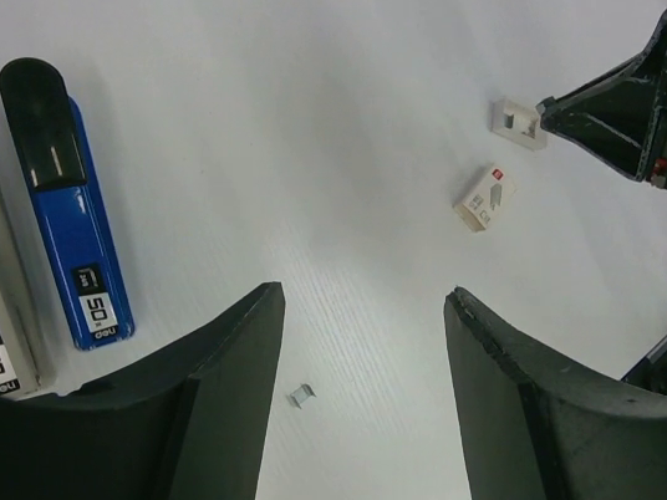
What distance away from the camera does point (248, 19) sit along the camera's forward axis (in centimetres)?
34.5

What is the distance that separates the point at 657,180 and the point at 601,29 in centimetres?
34.1

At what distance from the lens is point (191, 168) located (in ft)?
1.04

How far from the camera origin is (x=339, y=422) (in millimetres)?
333

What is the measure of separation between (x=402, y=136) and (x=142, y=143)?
19.3cm

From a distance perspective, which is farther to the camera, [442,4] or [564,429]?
[442,4]

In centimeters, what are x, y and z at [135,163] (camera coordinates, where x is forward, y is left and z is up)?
(30.3, 12.2, 5.3)

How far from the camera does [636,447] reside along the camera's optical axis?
1.80 inches

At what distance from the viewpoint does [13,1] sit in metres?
0.29

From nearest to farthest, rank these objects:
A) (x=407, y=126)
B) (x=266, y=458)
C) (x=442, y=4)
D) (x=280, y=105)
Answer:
(x=266, y=458) < (x=280, y=105) < (x=407, y=126) < (x=442, y=4)

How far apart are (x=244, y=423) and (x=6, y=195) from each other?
242 mm

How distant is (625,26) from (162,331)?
581 mm

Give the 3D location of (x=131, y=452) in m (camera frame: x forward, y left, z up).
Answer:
(0.058, 0.023, -0.023)

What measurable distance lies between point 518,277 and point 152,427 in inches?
15.59

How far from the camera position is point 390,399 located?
1.150ft

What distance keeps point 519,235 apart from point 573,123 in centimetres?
13.6

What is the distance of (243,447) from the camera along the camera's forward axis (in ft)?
0.35

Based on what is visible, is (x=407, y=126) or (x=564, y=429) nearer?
(x=564, y=429)

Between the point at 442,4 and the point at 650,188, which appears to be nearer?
the point at 442,4

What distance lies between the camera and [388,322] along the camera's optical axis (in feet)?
1.18

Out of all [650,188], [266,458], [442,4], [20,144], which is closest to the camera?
[20,144]

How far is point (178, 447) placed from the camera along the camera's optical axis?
0.234 ft

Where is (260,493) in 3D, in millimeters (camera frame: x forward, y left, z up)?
(307, 45, -151)
